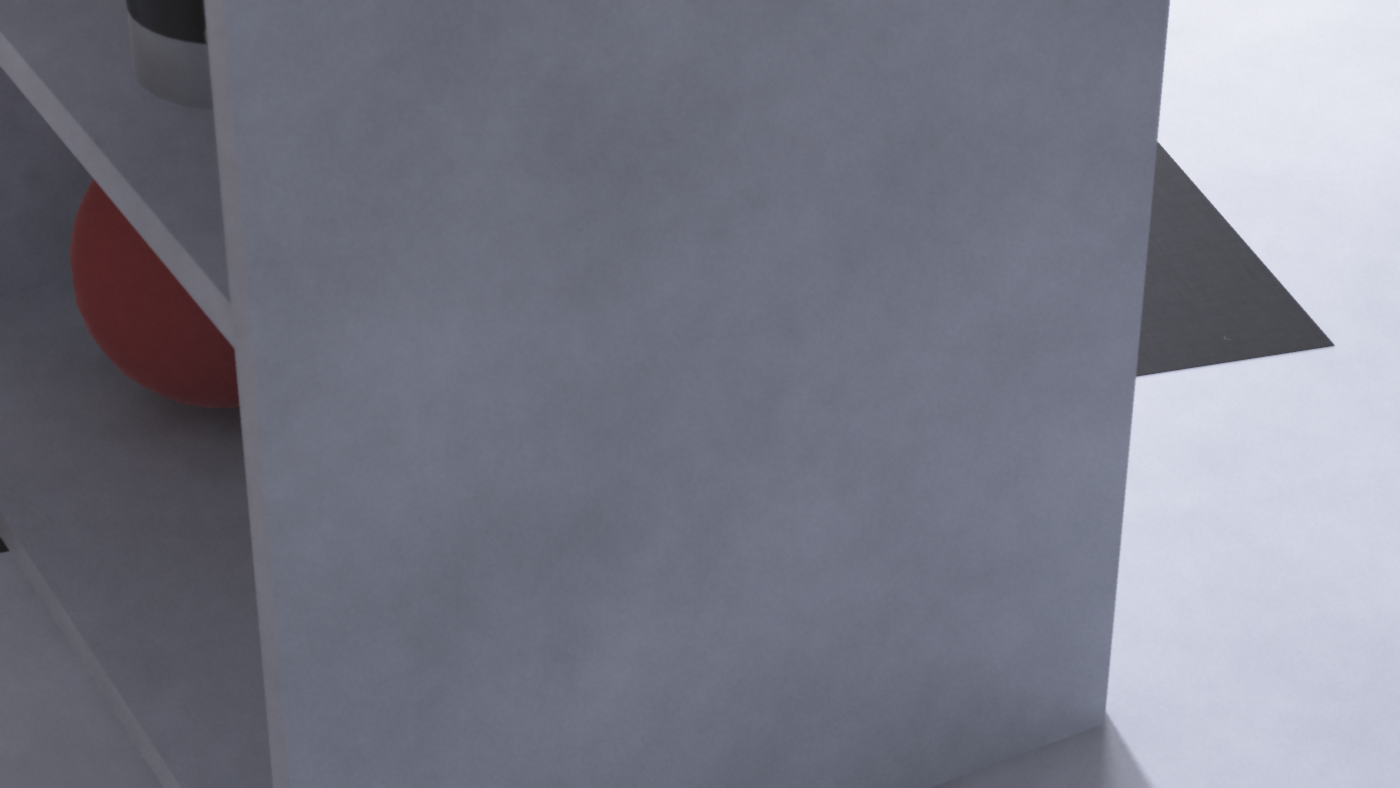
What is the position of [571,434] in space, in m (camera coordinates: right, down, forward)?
(-0.025, 0.008, 0.628)

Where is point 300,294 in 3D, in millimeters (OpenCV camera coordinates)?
(-73, -18, 580)

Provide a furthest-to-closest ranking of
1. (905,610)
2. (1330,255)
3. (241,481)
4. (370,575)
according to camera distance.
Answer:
(1330,255)
(241,481)
(905,610)
(370,575)

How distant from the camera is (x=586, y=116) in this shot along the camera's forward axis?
23.33 inches

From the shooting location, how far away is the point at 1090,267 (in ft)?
2.223

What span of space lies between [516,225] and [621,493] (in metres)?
0.071

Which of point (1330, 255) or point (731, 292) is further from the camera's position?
point (1330, 255)

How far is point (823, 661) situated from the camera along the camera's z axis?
0.695 meters

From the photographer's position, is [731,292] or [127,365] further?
[127,365]

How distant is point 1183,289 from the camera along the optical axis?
92.4 centimetres

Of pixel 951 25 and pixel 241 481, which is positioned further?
pixel 241 481

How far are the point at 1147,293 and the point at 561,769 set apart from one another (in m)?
0.316

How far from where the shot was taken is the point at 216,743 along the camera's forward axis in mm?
730

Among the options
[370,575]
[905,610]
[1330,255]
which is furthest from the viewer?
[1330,255]

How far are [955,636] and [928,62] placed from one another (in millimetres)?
147

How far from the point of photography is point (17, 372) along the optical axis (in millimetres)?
865

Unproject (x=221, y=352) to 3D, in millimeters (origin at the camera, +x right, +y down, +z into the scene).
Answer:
(-122, -11, 811)

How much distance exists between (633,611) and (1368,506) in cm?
25.5

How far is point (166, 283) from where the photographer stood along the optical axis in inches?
31.66

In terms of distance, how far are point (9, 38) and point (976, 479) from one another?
0.228 meters

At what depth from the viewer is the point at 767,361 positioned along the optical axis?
645mm

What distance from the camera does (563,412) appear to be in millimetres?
624

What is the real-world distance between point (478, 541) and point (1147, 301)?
0.341m
